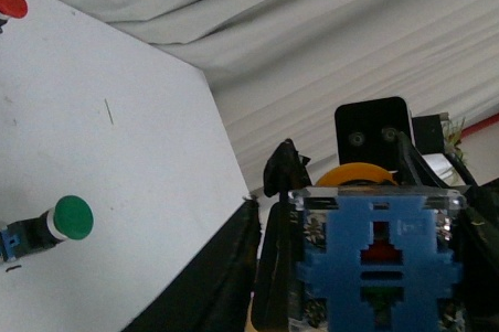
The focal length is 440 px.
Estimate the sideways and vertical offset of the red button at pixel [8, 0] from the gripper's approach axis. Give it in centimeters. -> 28 centimeters to the left and 4 centimeters down.
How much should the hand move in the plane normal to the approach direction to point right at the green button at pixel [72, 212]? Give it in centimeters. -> 20 centimeters to the left and 18 centimeters down.
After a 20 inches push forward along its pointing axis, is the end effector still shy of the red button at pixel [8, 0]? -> No.
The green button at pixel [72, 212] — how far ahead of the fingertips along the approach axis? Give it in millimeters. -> ~189 millimeters.
